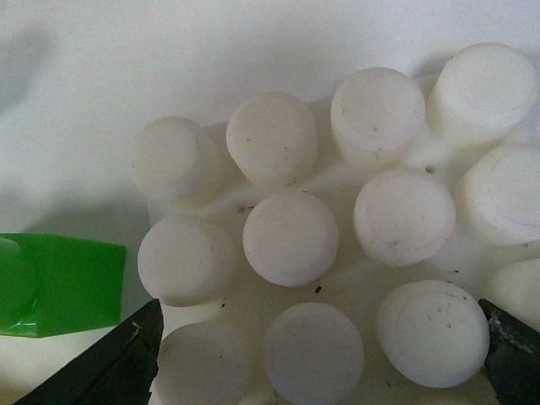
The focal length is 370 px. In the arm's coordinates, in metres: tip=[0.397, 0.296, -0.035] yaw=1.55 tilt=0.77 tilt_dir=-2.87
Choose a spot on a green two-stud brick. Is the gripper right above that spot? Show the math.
Green two-stud brick: at (56, 285)
Where the gripper would land: (308, 311)
Offset right in the picture: about -0.074 m
Offset up in the picture: about 0.006 m
Picture right, in the arm's axes = (cos(yaw), sin(yaw)) = (cos(1.55), sin(1.55)) = (0.021, 1.000)
Picture up, in the arm's axes = (-sin(yaw), cos(yaw)) = (-1.000, 0.021)
Move = offset right * picture right + offset up * picture up = -0.074 * (0.021, 1.000) + 0.006 * (-1.000, 0.021) = (-0.008, -0.074) m
Goal = tip + move = (0.397, 0.296) + (-0.008, -0.074) = (0.389, 0.222) m
Length of the move = sqrt((-0.008)^2 + (-0.074)^2) = 0.074 m
Lined up (within 0.02 m)? 0.074 >= 0.02, so no
